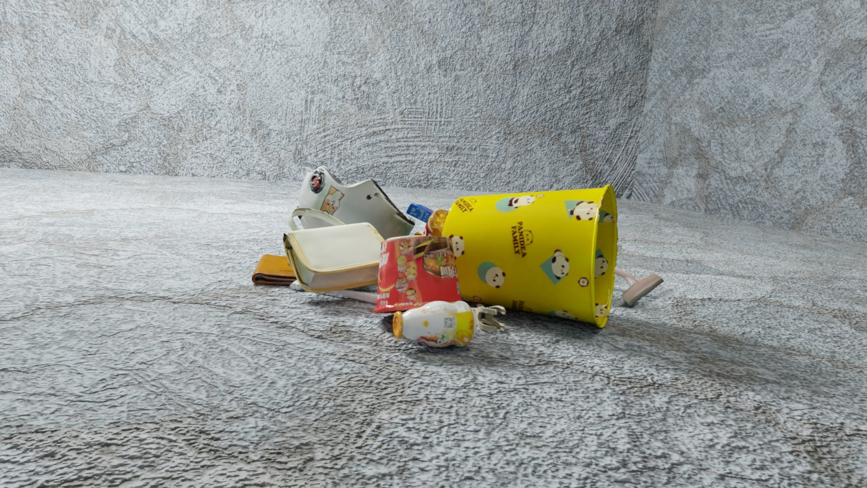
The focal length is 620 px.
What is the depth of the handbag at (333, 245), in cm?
107.6
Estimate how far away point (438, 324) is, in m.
0.806
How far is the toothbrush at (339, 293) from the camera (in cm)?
105.0
